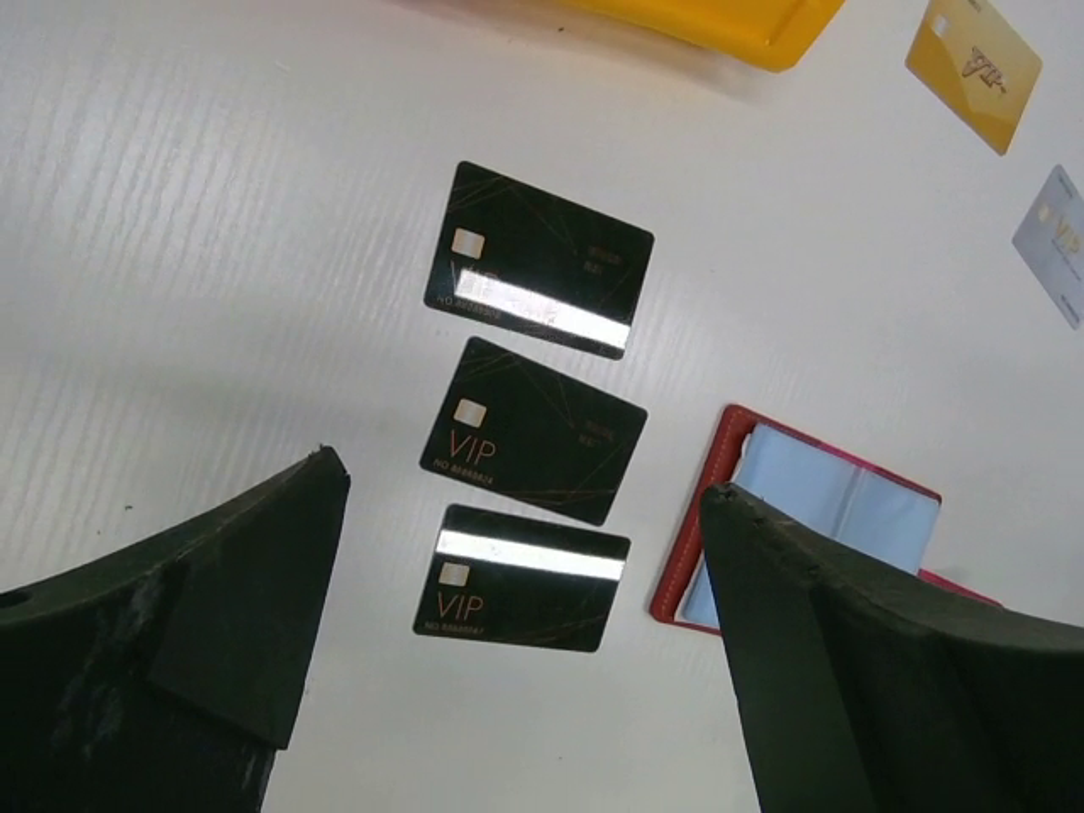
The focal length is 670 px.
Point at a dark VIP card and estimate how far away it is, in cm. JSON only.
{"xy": [532, 263], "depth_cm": 25.3}
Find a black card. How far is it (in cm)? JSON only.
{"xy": [514, 580], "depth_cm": 27.1}
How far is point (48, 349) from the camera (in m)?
0.198
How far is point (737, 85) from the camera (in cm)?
27.6
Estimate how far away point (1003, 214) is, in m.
0.350
